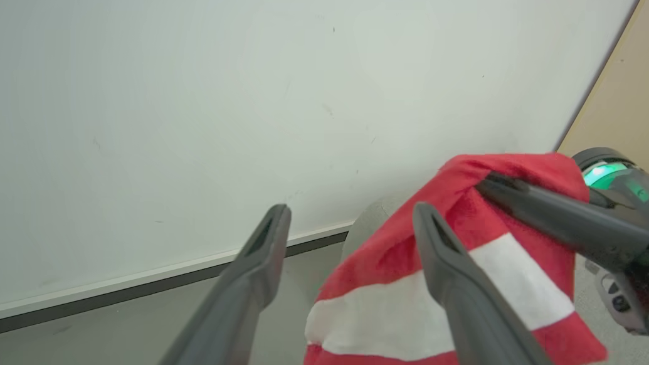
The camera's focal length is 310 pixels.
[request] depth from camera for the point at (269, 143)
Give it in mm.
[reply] I'd estimate 680 mm.
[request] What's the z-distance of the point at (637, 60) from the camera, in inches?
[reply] It's about 43.5 in away.
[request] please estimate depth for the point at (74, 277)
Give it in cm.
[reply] 61.1 cm or so.
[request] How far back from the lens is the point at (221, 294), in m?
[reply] Its depth is about 0.074 m.
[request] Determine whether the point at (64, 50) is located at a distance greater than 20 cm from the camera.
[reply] Yes.
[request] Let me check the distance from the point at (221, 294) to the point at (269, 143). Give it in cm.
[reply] Around 62.3 cm.
